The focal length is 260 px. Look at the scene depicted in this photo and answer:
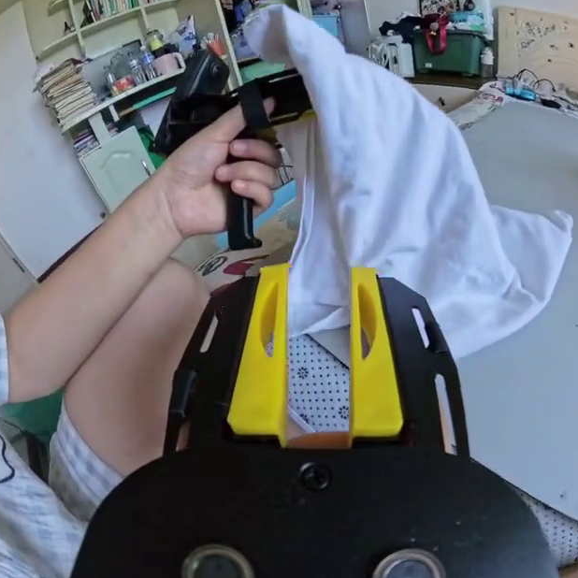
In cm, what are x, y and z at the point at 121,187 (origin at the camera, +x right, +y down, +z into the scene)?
(-242.0, -138.4, 322.1)

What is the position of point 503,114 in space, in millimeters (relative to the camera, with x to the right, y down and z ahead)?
(1539, -1284, 1255)

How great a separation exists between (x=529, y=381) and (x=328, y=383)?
35.5 centimetres

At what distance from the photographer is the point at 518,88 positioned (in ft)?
5.50

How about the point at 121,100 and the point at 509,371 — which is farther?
the point at 121,100

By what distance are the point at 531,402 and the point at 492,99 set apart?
282.3cm

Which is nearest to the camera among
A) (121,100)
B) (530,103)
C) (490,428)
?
(490,428)

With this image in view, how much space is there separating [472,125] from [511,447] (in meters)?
1.67

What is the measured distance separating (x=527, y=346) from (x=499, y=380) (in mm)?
96

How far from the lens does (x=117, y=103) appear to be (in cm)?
264.2

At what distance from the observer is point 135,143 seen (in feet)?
9.76

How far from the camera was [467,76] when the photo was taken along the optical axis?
2.34 m

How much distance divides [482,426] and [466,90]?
364.4cm

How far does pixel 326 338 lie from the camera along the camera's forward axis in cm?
47.8

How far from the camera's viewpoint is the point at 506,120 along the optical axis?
1152mm

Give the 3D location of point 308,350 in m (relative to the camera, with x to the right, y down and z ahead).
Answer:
(0.033, 0.112, 0.476)

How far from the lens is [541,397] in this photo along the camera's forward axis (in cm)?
28.7

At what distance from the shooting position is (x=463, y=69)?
2.29m

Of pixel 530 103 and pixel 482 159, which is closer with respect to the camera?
pixel 482 159

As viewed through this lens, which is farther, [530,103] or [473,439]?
[530,103]

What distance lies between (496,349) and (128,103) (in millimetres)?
4374

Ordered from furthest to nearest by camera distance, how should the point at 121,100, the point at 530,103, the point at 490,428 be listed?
1. the point at 121,100
2. the point at 530,103
3. the point at 490,428

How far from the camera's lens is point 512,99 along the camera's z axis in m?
1.58
